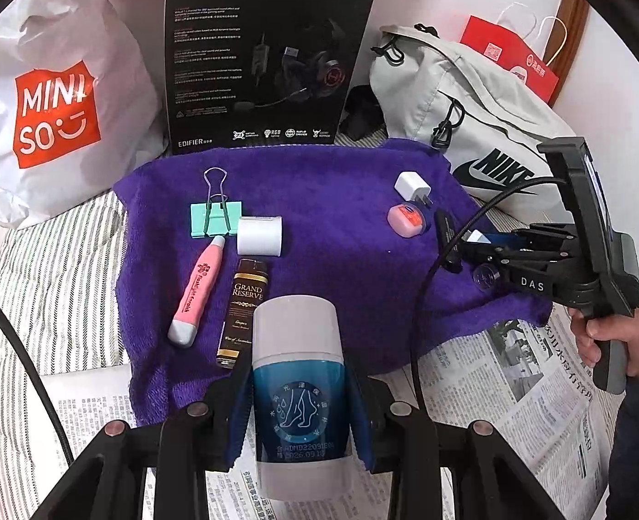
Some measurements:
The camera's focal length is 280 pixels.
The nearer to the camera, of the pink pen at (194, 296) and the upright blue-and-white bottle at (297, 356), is the upright blue-and-white bottle.
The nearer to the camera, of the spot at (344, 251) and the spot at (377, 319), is the spot at (377, 319).
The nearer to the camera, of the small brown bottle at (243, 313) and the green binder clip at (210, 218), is the small brown bottle.
